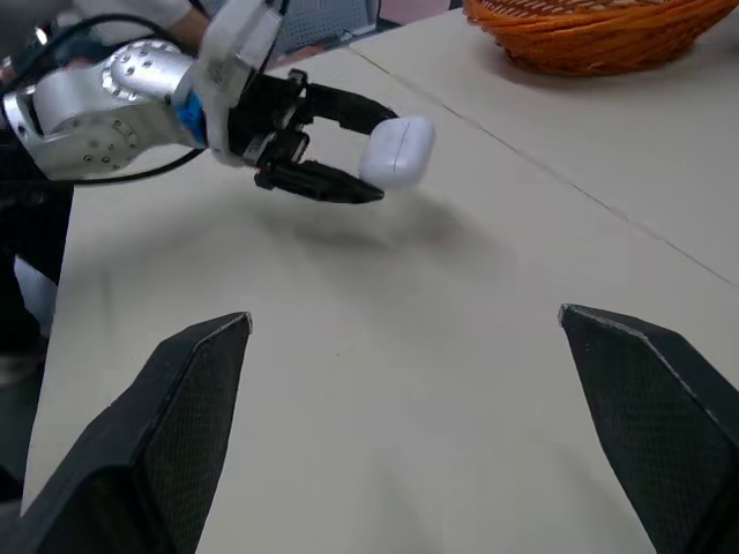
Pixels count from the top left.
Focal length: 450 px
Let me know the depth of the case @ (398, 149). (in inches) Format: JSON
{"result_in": 11.7}

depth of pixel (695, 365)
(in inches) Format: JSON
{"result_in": 2.7}

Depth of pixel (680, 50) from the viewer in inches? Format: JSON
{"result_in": 18.2}

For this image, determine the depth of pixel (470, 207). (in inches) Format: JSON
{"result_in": 13.3}

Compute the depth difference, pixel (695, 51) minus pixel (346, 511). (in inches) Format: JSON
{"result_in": 11.3}

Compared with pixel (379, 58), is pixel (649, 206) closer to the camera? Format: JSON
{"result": true}

